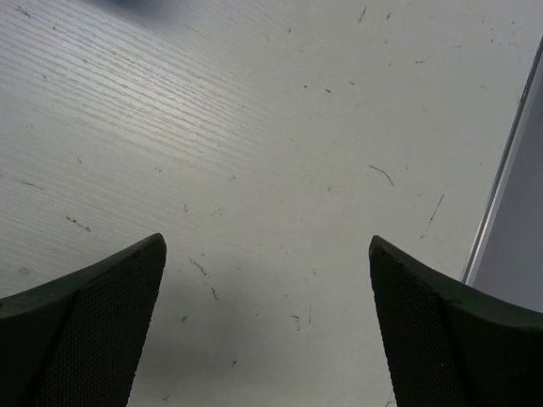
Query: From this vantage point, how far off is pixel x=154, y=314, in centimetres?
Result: roughly 24.5 centimetres
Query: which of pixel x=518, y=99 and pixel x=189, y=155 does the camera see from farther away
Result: pixel x=518, y=99
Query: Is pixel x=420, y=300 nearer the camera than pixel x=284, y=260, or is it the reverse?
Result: pixel x=420, y=300
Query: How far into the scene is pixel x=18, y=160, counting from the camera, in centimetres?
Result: roughly 21.5 centimetres
